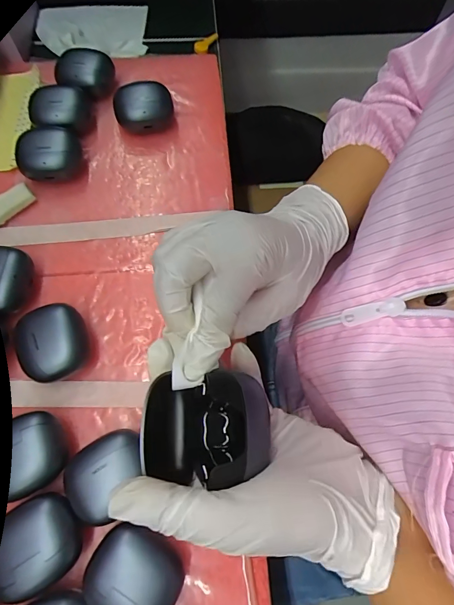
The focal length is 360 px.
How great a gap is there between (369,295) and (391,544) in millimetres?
121

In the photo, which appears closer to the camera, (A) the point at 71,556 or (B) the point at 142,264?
(A) the point at 71,556

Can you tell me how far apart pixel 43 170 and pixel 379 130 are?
286mm

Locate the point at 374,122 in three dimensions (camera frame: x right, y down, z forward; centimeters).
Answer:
(11.7, -14.2, 28.2)

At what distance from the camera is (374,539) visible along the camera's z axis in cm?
15.9

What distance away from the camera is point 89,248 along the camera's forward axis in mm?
316

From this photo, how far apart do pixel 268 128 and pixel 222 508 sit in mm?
560

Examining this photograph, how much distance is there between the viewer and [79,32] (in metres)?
0.41

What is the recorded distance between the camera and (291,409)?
13.26 inches

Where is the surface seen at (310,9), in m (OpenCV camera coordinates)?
(0.180, -0.633, 0.772)

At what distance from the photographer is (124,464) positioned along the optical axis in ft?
0.75

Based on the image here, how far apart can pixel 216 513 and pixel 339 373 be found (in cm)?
9.6

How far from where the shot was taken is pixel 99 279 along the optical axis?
306mm

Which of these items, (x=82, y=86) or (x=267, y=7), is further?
(x=267, y=7)

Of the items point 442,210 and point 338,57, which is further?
point 338,57

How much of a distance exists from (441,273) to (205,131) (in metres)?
0.27

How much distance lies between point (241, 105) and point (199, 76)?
0.66 m

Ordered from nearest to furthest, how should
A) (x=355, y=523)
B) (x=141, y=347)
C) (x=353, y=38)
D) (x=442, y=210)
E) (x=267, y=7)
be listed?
(x=355, y=523)
(x=442, y=210)
(x=141, y=347)
(x=267, y=7)
(x=353, y=38)

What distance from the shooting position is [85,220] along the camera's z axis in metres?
0.32

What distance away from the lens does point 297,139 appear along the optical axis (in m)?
0.58

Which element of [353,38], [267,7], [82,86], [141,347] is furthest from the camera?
[353,38]

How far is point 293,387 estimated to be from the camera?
1.123 feet

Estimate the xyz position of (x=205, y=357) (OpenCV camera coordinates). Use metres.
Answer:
(-0.011, 0.028, 0.180)
